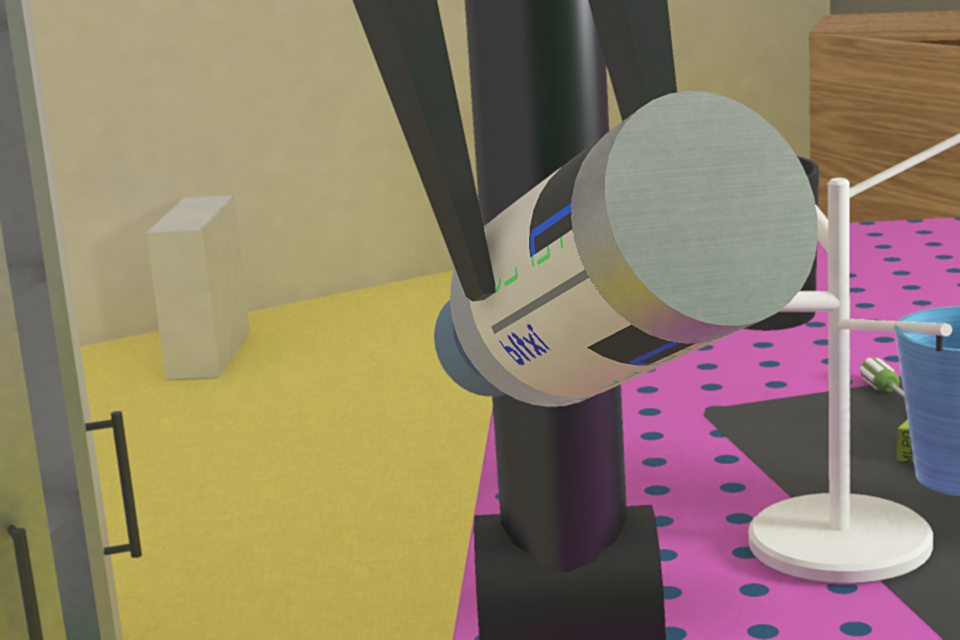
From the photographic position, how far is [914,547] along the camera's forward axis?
1.041m

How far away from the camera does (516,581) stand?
762mm

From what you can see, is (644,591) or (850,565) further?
(850,565)

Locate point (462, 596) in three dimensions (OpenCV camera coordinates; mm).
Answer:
(-11, 180, 1050)

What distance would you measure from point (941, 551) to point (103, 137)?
3.571m

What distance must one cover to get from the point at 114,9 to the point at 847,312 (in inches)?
139.39

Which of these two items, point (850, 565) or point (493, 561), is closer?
point (493, 561)

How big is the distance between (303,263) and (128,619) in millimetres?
1989

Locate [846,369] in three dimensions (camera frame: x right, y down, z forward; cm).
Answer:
(23.7, 3.2, 104.0)

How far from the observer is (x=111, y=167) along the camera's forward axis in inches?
171.27

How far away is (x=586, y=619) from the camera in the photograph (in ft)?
2.491

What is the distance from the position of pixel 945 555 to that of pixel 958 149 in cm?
136.5

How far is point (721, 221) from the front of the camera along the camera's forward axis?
0.326m

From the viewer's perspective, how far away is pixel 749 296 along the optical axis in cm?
32.4

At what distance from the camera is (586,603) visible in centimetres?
75.9

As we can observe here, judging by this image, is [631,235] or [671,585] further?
[671,585]

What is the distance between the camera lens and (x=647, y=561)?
2.501ft
